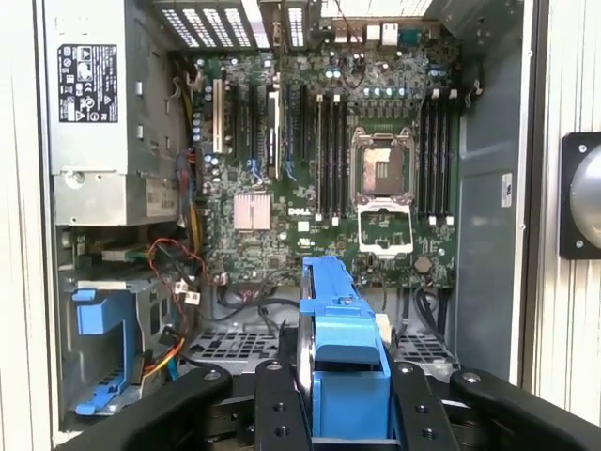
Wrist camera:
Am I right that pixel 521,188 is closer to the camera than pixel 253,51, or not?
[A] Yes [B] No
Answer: [A]
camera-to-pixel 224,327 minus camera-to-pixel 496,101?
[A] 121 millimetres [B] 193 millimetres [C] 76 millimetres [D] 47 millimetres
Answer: [A]
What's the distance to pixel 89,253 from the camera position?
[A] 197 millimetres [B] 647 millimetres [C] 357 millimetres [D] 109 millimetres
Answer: [C]
